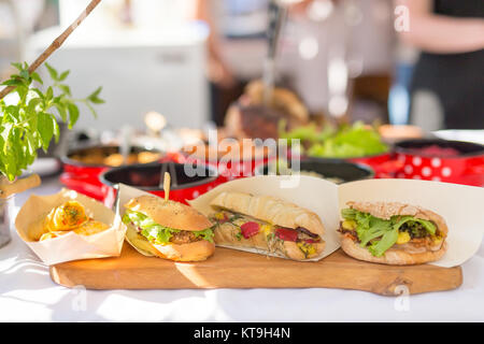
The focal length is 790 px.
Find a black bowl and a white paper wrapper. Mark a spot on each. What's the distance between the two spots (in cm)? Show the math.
Black bowl: pixel (331, 169), depth: about 124.6 cm
White paper wrapper: pixel (297, 196), depth: about 105.7 cm
Gap in the image plane: about 7.7 cm
Depth gap = 124.6 - 105.7 = 18.9 cm
Total distance = sqrt(gap in the image plane^2 + depth gap^2) = sqrt(7.7^2 + 18.9^2) = 20.4 cm
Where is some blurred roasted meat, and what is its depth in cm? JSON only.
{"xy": [264, 115], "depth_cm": 163.5}
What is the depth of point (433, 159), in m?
1.26
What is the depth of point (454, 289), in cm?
93.7
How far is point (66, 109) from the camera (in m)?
1.01
